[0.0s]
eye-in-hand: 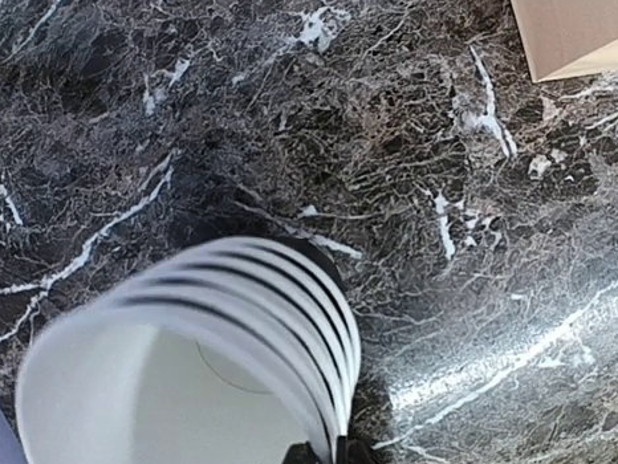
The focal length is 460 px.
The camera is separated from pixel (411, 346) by 0.28 m.
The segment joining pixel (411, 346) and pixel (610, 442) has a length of 0.19 m.
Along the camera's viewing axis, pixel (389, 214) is 0.27 m out.
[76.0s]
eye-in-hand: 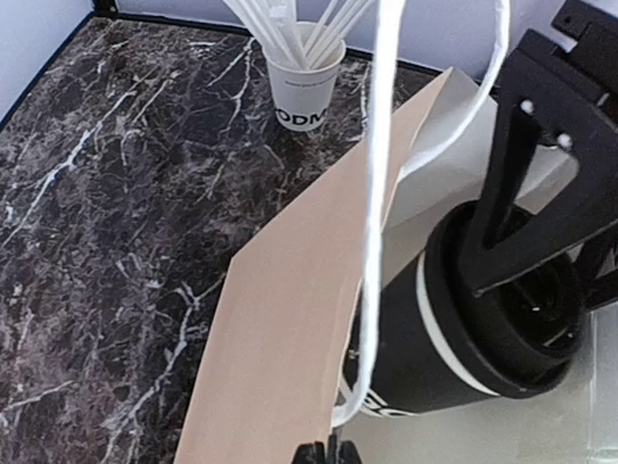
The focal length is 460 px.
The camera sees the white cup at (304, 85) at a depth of 0.46 m.
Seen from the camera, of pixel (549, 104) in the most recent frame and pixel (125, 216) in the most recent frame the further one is pixel (125, 216) in the most recent frame.
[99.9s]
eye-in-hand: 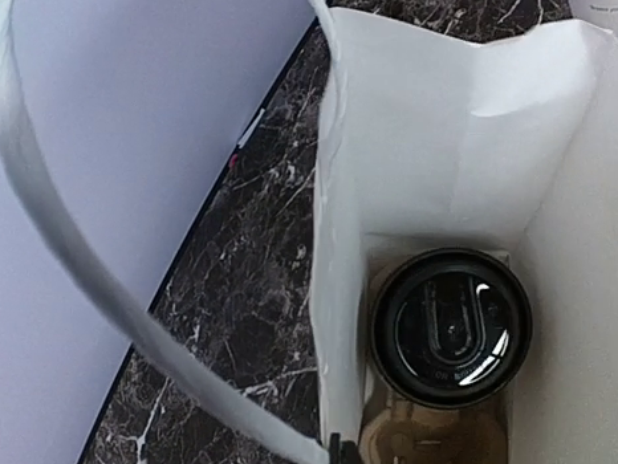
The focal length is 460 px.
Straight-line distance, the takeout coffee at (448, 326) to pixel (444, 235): 0.06 m.
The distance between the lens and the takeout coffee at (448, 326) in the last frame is 0.22 m.
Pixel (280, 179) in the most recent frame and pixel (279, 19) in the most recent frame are 0.26 m apart.
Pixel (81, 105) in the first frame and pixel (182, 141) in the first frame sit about 0.09 m from each other.
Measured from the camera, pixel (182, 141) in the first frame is 0.28 m away.
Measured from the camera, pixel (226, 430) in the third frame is 0.44 m away.
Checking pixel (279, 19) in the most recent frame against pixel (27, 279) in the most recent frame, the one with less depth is pixel (27, 279) in the most recent frame.
